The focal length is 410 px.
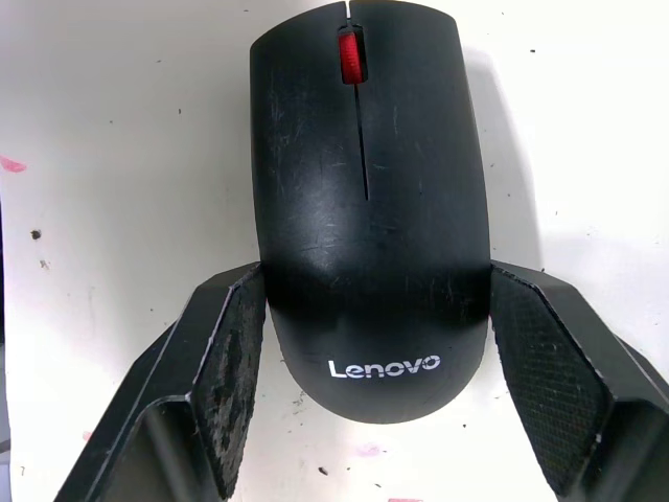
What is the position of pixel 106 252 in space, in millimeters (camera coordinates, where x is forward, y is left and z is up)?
(132, 74, -2)

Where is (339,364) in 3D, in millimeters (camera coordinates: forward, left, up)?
(93, -1, -27)

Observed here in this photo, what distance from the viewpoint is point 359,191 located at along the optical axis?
9.4 centimetres

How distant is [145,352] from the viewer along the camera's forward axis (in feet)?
0.214

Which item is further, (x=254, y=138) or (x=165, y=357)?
(x=254, y=138)

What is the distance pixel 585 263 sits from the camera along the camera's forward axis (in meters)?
0.123

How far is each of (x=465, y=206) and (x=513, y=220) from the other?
3.4cm

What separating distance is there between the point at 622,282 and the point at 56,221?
0.180 meters

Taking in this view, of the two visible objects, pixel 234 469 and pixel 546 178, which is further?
pixel 546 178

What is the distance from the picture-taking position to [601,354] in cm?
6.2

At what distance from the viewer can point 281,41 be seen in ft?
0.340

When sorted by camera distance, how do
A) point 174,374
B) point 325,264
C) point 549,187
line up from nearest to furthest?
1. point 174,374
2. point 325,264
3. point 549,187

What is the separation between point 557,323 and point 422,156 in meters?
0.048

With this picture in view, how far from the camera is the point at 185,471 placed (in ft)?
0.203

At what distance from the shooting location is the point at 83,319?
0.434 feet

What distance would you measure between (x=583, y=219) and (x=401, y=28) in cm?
7.8

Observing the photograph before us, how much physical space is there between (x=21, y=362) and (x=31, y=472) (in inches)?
1.42

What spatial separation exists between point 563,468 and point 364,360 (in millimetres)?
42

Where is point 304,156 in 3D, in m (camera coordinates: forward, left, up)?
(0.099, 0.007, 0.022)

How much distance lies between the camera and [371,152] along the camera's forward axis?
9.5 cm

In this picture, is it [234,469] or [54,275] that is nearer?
[234,469]

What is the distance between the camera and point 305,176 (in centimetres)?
9.8

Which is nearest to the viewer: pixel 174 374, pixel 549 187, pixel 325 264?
pixel 174 374
